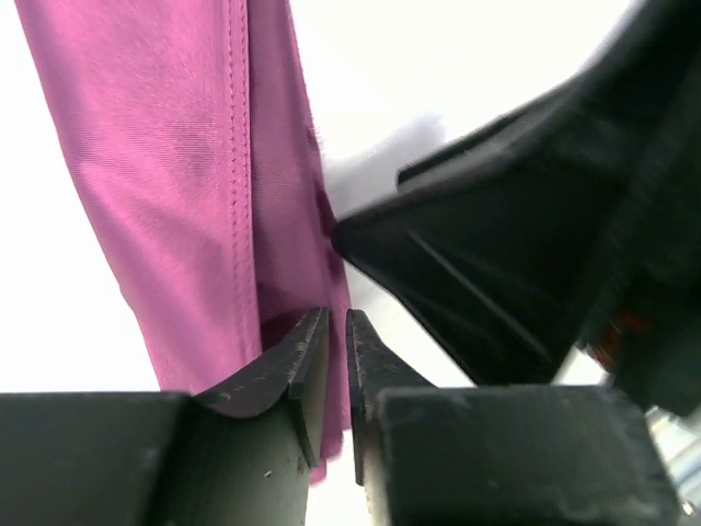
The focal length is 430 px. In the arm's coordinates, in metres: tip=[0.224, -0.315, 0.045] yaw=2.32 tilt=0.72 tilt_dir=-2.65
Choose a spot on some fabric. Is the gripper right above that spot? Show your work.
Fabric: pixel (176, 99)
Where the gripper would land: (326, 298)
Offset right in the picture ≈ -0.052 m
Offset up in the picture ≈ 0.075 m
Picture right, in the arm's axes = (cos(yaw), sin(yaw)) = (cos(2.32), sin(2.32)) = (-0.681, 0.732)
Picture up, in the arm's axes = (-sin(yaw), cos(yaw)) = (-0.732, -0.681)
Move = offset right × picture right + offset up × picture up = -0.052 × (-0.681, 0.732) + 0.075 × (-0.732, -0.681) = (-0.019, -0.089) m
Goal = tip + move = (0.224, -0.315) + (-0.019, -0.089) = (0.205, -0.404) m
Length of the move = √((-0.019)² + (-0.089)²) = 0.091 m
Lined up (within 0.02 m)? 0.091 ≥ 0.02, so no
